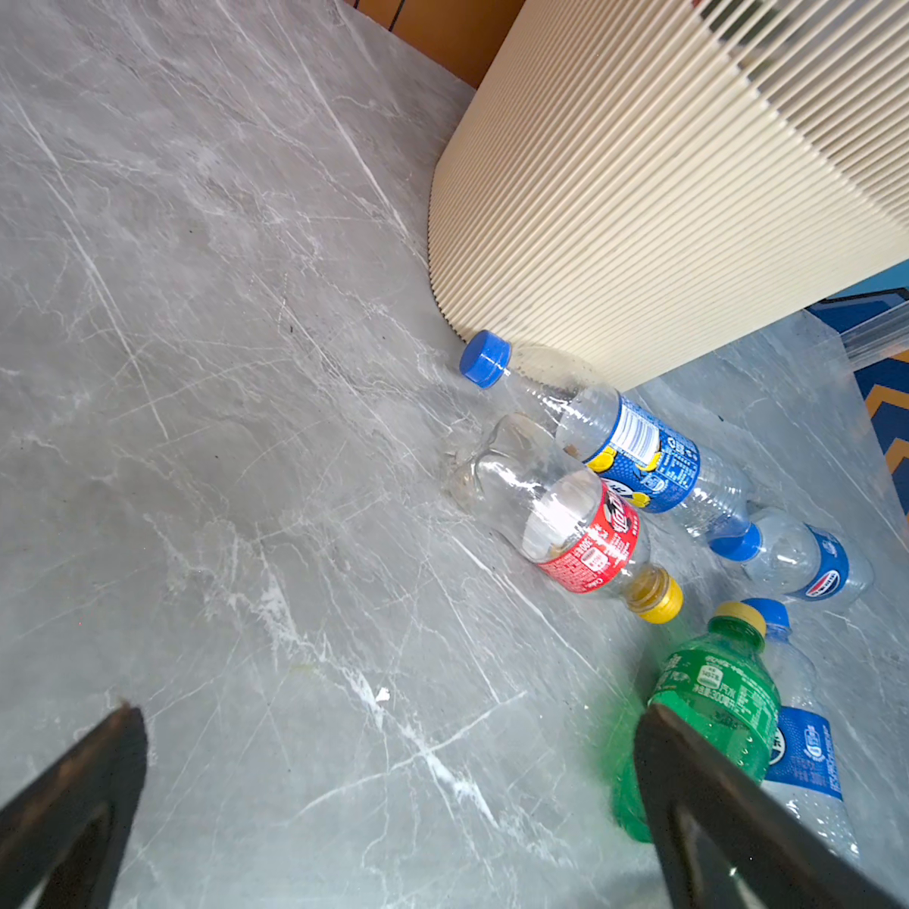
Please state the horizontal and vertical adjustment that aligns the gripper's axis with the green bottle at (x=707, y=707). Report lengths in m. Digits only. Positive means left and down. -0.179, 0.162
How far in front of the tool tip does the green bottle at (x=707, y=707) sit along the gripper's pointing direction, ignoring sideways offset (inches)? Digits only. 5.1
